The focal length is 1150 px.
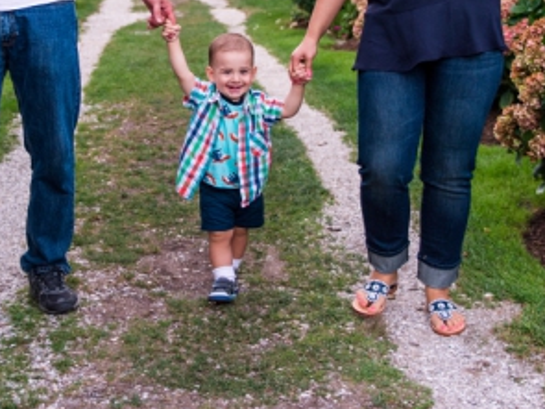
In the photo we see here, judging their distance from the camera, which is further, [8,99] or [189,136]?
[8,99]

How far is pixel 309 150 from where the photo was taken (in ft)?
23.1

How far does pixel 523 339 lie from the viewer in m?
4.07

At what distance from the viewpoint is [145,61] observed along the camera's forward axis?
1088cm

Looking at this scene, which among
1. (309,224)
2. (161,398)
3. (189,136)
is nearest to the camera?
(161,398)

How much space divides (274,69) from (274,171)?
162 inches

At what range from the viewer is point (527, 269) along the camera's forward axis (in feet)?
15.5

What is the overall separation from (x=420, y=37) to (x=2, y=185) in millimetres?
3383

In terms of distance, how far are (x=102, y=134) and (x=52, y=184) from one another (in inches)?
145

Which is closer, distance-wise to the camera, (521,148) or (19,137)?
(521,148)

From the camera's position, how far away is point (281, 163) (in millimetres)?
6656

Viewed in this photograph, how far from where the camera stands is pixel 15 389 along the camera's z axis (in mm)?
3594

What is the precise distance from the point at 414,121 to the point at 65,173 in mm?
1213

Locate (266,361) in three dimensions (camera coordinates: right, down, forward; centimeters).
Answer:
(-2, 51, 385)

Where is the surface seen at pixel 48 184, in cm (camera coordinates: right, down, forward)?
(-79, -7, 401)

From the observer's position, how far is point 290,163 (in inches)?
262

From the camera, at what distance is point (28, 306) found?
4.37 m

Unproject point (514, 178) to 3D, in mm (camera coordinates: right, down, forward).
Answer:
(1227, -140, 6058)

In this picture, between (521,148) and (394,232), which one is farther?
(521,148)

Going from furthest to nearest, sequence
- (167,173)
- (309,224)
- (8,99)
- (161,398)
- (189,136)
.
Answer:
(8,99) → (167,173) → (309,224) → (189,136) → (161,398)

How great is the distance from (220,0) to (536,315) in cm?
1368

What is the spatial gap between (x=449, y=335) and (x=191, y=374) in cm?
95

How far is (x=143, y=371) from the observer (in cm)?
376
